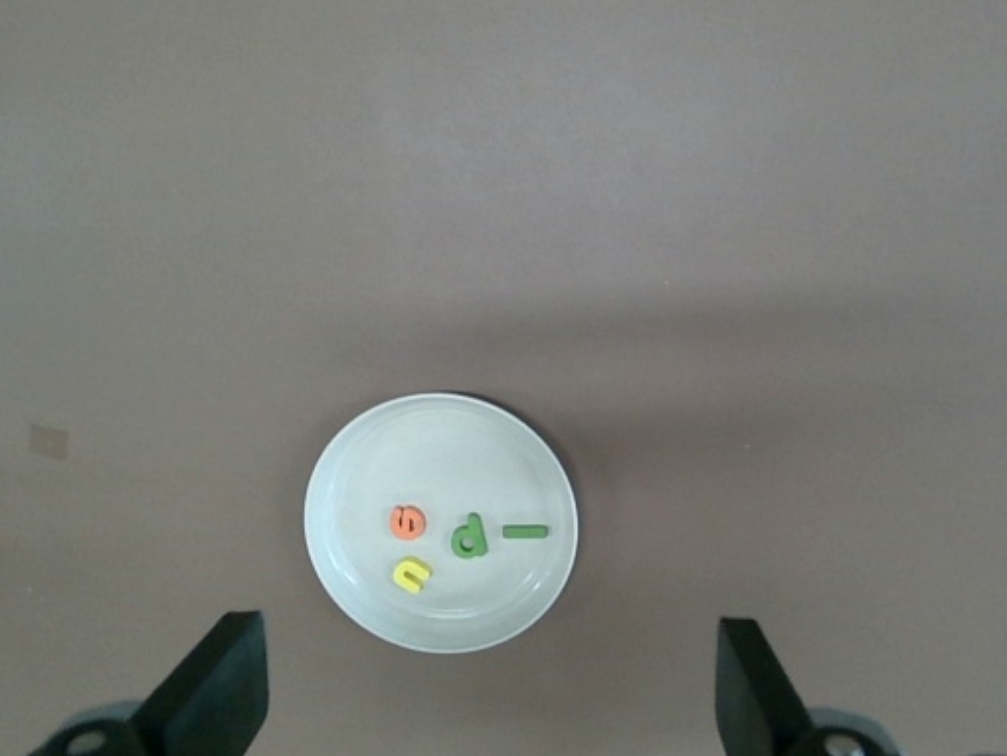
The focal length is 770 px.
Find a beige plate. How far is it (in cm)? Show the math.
Position in the image: (438, 450)
Opposite edges: (305, 523), (578, 523)
Size in the image = 578 - 305 = 273 px
Real size: about 19.9 cm
Depth = focal length * real size / size in the image = 770 * 19.9 / 273 = 56.1 cm
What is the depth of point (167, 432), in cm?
57.6
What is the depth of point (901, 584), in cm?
56.5
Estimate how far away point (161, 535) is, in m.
0.591
